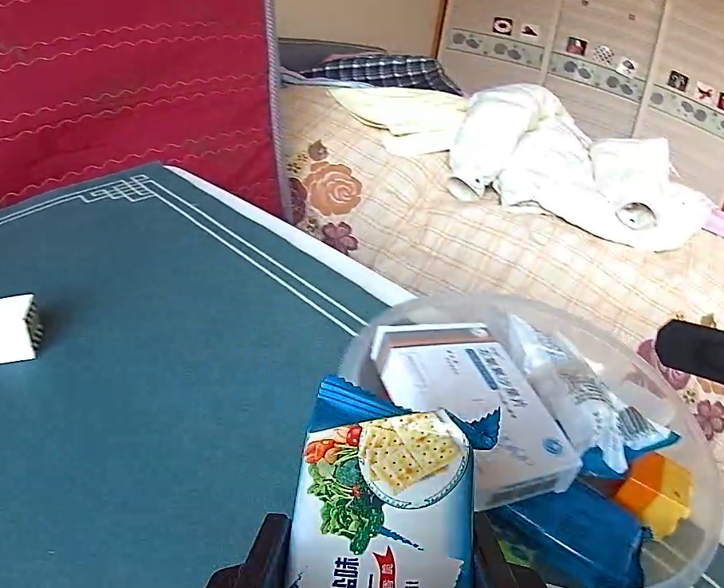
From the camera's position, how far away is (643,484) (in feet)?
0.671

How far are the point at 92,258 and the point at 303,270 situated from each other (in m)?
0.178

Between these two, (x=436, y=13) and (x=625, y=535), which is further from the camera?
(x=436, y=13)

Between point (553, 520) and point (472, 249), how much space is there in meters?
0.832

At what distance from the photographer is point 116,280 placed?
0.344 m

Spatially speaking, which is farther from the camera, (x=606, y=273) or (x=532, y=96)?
(x=532, y=96)

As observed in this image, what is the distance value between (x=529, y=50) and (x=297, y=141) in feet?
9.267

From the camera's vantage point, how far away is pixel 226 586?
0.083 m

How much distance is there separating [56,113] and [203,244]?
0.375 m

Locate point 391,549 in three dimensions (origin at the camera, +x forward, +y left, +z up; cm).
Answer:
(9.6, -0.6, -5.5)

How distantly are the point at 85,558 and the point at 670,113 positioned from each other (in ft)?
12.337

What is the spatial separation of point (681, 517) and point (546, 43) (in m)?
3.605

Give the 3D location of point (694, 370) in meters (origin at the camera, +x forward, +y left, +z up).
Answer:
(0.150, -0.121, -0.022)

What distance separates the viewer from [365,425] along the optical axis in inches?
4.85

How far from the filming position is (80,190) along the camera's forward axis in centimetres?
48.2

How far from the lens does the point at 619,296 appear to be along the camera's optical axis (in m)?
0.909

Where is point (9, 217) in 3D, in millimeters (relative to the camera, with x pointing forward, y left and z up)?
(417, 364, 101)

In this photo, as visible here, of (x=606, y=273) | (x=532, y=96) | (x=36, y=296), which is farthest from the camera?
(x=532, y=96)

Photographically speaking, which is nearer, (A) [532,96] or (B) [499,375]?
(B) [499,375]

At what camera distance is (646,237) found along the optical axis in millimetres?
946

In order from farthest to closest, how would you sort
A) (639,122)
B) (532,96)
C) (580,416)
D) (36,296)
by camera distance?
1. (639,122)
2. (532,96)
3. (36,296)
4. (580,416)

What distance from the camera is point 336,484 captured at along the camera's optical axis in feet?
0.361

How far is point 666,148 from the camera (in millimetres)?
1043
